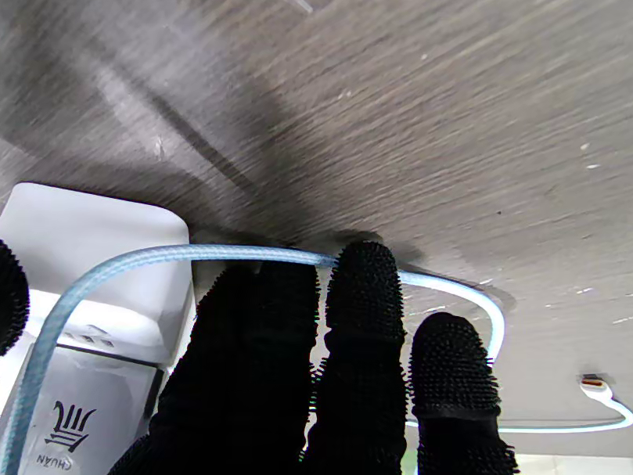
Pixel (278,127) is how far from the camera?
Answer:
0.085 metres
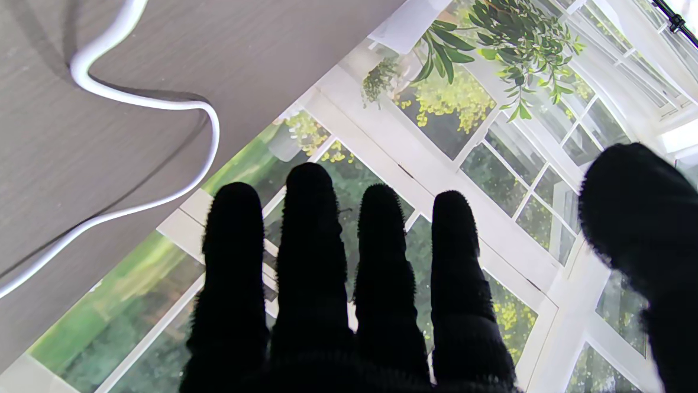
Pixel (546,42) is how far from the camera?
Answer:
0.771 metres
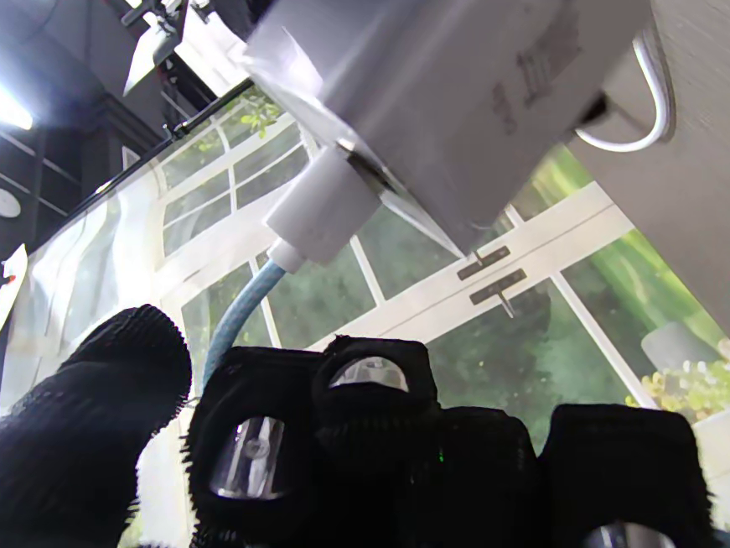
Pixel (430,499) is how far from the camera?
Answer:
0.083 metres
